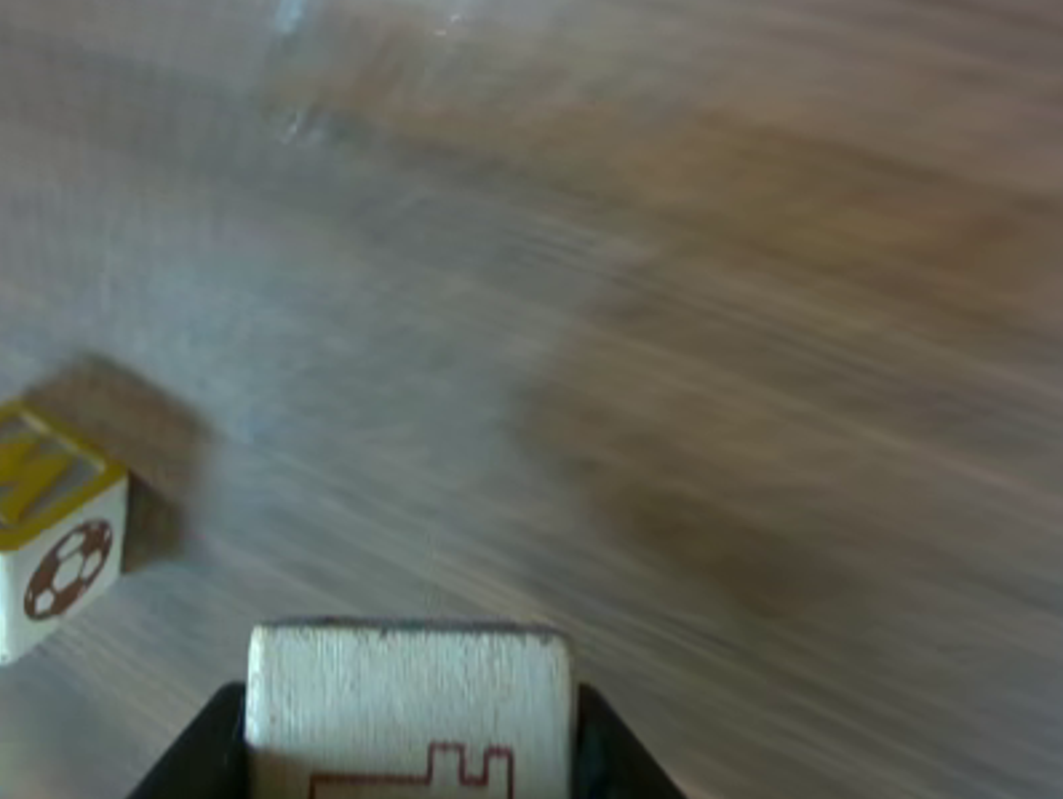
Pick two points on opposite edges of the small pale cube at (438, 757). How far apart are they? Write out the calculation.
Actual size ≈ 2.7 cm
Edges: (251, 755), (569, 760)
Size in the image = √((569 − 251)² + (760 − 755)²) = 318 px
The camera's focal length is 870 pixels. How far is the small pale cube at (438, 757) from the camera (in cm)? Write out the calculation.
Depth = focal length × actual size ÷ size in the image = 870 × 2.7 ÷ 318 = 7.4 cm
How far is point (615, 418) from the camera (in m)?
0.11
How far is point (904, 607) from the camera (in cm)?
10.1
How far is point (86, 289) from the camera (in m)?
0.15
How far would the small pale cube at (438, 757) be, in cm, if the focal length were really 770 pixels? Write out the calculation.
Depth = focal length × actual size ÷ size in the image = 770 × 2.7 ÷ 318 = 6.5 cm
